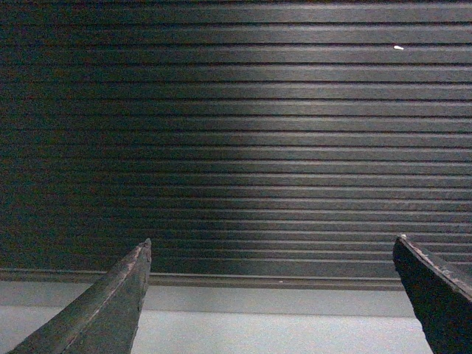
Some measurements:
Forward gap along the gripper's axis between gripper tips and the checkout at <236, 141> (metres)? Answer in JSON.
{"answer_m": 0.319}

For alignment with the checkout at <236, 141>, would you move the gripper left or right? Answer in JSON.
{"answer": "left"}

